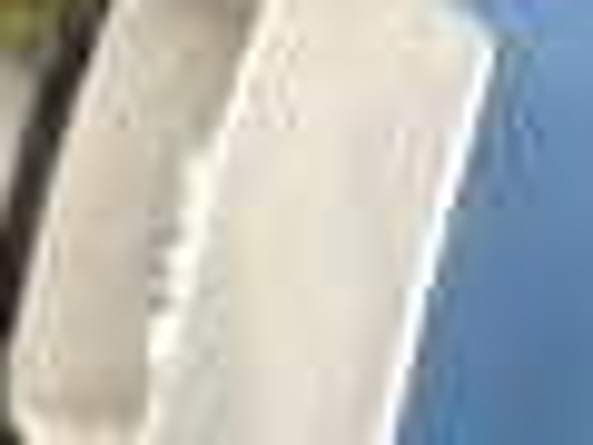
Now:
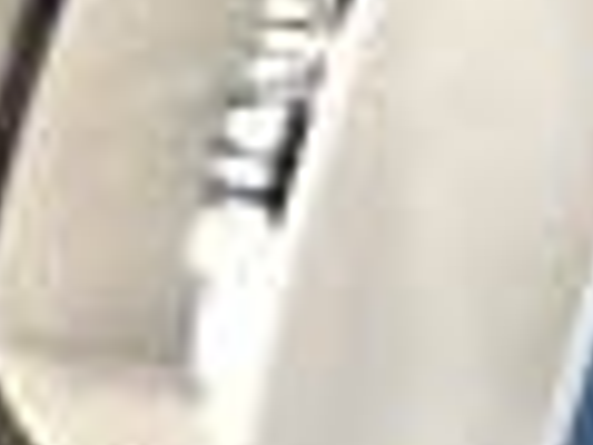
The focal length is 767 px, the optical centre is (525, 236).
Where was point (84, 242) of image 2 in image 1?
[75, 337]
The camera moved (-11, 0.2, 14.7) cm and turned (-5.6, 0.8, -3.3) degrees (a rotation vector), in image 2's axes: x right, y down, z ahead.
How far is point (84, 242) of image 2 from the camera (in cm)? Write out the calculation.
Match in image 1: (75, 337)
Lens distortion: too large to triangulate
Depth by eye ≈ 32.9 cm
